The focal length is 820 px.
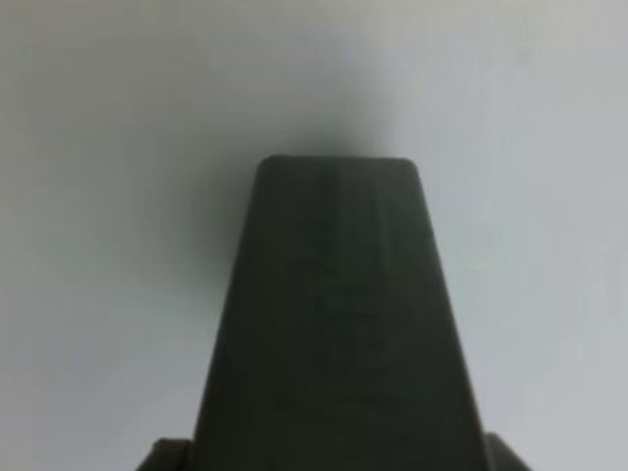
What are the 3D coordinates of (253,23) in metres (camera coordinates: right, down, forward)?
(-0.012, -0.042, 0.165)

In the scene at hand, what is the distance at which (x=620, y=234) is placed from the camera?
193 mm

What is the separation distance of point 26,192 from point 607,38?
12.7 cm

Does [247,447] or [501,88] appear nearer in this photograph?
[247,447]

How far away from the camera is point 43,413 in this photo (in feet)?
0.71

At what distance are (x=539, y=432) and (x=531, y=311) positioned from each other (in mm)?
41

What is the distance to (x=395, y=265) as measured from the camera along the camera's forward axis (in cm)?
12.5

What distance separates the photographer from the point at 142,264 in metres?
0.19

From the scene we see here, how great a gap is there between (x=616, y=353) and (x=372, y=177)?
97 millimetres

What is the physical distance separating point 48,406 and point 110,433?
1.8 centimetres

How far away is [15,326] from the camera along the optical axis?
20.1 cm

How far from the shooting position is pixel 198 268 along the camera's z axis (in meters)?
0.19

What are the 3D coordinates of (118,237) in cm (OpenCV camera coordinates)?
(-4.5, 0.0, 18.9)

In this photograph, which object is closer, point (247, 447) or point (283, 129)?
point (247, 447)

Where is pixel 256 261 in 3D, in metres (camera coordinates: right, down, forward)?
(-0.009, 0.004, 0.125)

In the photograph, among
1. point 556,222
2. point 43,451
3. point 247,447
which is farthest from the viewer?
point 43,451

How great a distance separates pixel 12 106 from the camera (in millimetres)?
172

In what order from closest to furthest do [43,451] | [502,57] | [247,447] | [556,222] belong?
[247,447] < [502,57] < [556,222] < [43,451]

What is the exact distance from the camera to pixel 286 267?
0.12 metres

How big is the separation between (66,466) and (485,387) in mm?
116

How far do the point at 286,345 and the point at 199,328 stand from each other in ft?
0.32

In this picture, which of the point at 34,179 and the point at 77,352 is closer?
the point at 34,179

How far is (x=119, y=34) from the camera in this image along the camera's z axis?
0.17m
